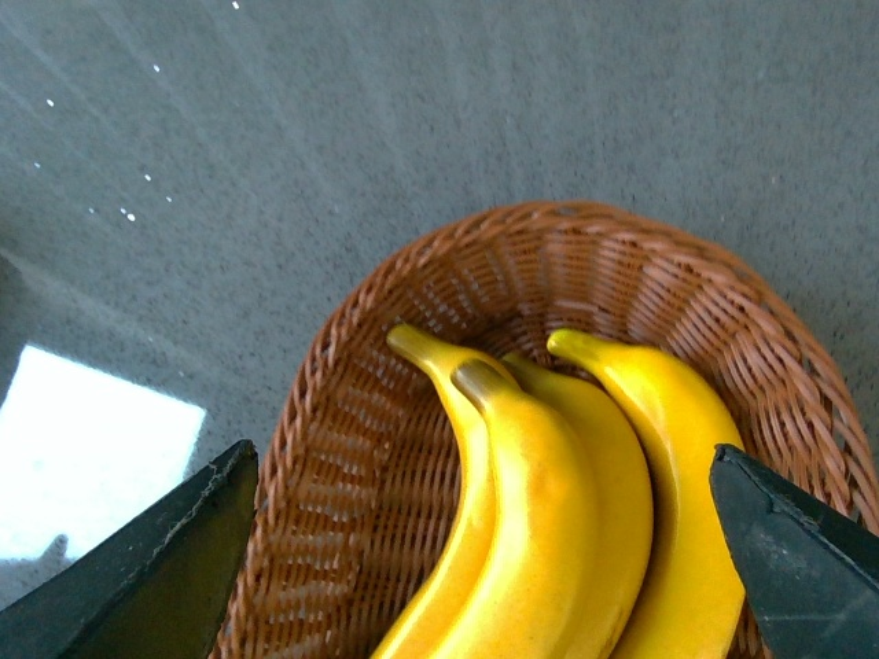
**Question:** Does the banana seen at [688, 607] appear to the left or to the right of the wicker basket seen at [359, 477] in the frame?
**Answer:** right

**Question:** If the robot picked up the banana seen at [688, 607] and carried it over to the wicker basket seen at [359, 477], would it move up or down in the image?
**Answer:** up

